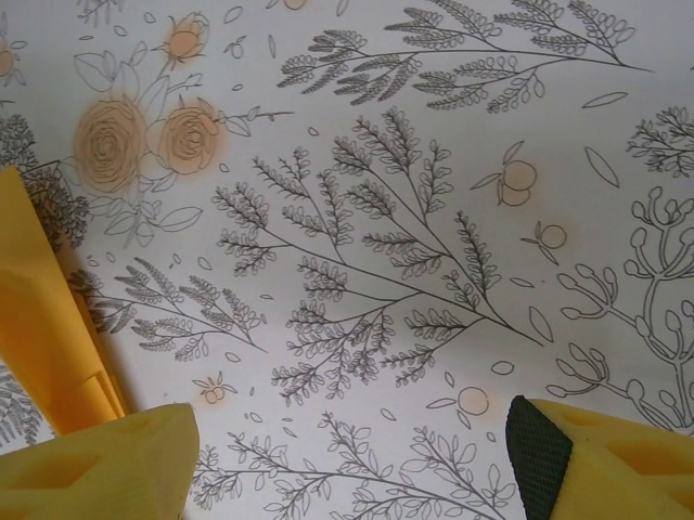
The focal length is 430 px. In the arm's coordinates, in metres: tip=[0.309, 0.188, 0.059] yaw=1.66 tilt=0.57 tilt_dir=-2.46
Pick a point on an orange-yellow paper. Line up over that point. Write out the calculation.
Orange-yellow paper: pixel (49, 351)
Going straight down, the gripper lands at: (402, 372)
Gap right in the image ≈ -0.144 m
Gap up in the image ≈ 0.002 m
Image right, in the arm's axes = (cos(yaw), sin(yaw)) = (cos(1.66), sin(1.66)) = (-0.089, 0.996)
Image up, in the arm's axes = (-sin(yaw), cos(yaw)) = (-0.996, -0.089)
Move = gap right · image right + gap up · image up = -0.144 · (-0.089, 0.996) + 0.002 · (-0.996, -0.089) = (0.011, -0.144) m
Target = tip + move = (0.309, 0.188) + (0.011, -0.144) = (0.320, 0.044) m
Distance to move = √(0.011² + (-0.144)²) = 0.144 m
Lined up to begin with (within 0.02 m)? 0.144 ≥ 0.02, so no
